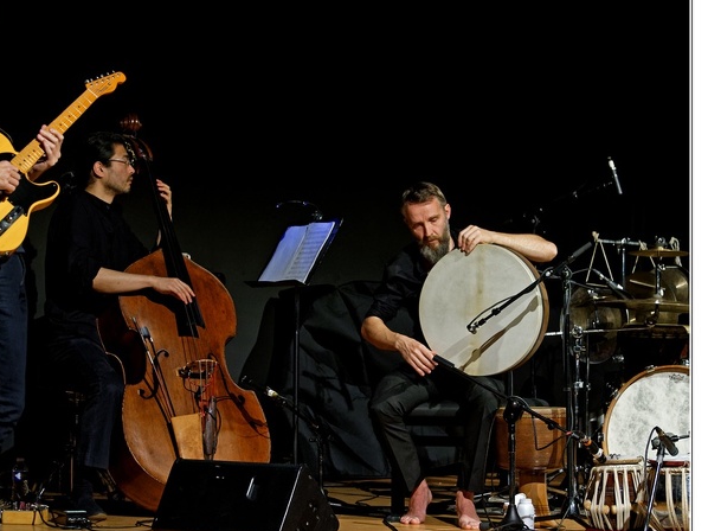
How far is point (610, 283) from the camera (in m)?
4.277
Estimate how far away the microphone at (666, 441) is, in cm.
345.9
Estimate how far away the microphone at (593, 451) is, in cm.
377.0
